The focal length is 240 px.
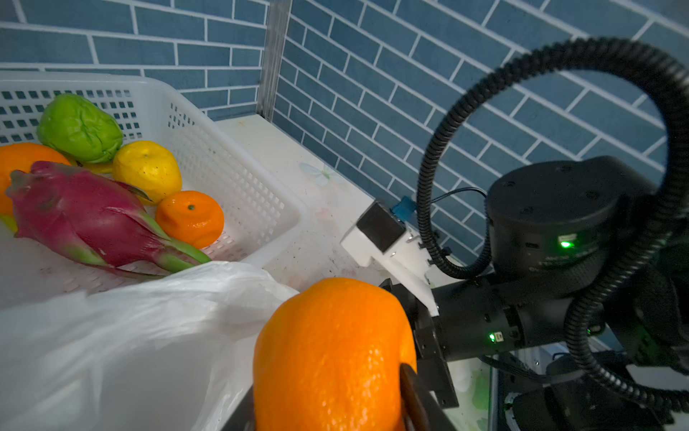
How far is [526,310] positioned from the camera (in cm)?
15.2

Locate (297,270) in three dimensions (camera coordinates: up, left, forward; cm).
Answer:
(-5.1, 5.8, 37.2)

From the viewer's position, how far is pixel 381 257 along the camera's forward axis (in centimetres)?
16.5

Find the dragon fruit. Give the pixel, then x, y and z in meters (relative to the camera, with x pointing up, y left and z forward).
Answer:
(81,213), at (0.020, 0.230, 0.219)

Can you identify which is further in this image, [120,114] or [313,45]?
[313,45]

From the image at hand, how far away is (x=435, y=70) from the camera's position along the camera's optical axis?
0.467 meters

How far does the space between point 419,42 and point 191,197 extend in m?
0.482

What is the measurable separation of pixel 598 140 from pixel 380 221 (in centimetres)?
48.7

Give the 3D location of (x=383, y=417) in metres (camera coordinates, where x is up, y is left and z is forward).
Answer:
(-0.048, -0.014, 0.069)

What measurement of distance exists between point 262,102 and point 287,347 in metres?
0.738

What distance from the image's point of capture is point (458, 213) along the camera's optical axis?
566 millimetres

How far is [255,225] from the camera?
1.121ft

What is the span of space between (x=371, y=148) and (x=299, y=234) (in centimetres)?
40.5

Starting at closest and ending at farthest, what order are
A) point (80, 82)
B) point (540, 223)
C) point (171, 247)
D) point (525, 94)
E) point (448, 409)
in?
1. point (448, 409)
2. point (540, 223)
3. point (171, 247)
4. point (80, 82)
5. point (525, 94)

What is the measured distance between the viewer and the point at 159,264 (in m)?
0.267

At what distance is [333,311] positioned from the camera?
0.078 metres

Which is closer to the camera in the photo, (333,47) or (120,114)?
(120,114)

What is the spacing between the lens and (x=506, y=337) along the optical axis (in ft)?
0.520
